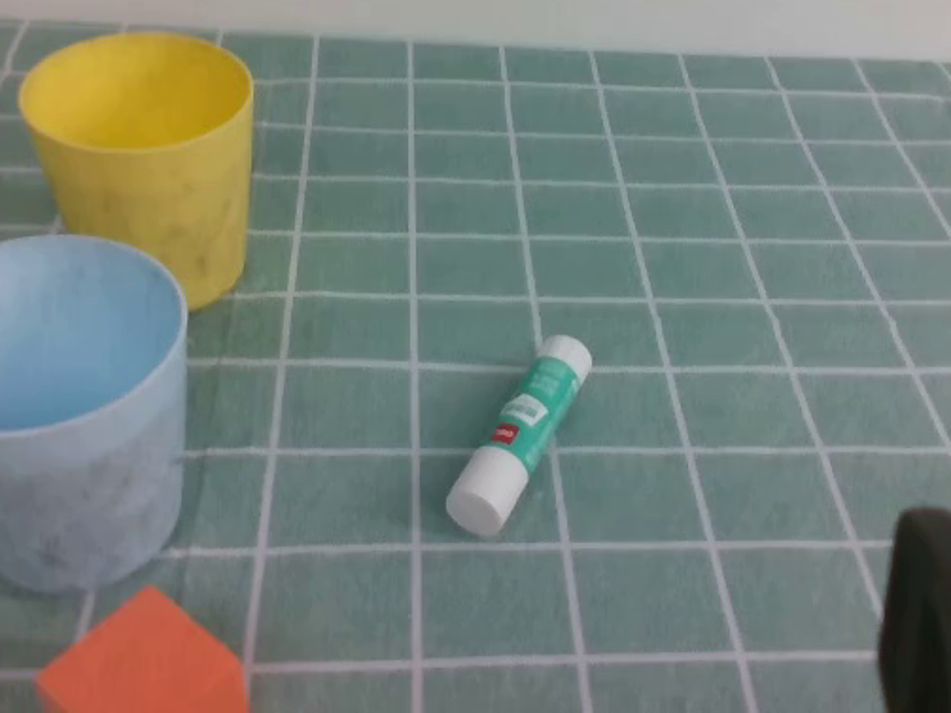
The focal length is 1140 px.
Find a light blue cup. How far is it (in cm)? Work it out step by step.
Position in the image: (50, 335)
Endpoints: (51, 237), (51, 591)
Size in pixels = 591 - 237 = 354 px
Actual size ≈ 11.3 cm
Depth = focal length · actual size / size in pixels = 1140 · 11.3 / 354 = 36.4 cm
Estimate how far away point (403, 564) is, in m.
0.38
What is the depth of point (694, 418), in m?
0.45
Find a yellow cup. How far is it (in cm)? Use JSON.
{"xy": [137, 116], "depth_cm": 45.3}
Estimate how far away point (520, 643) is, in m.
0.37
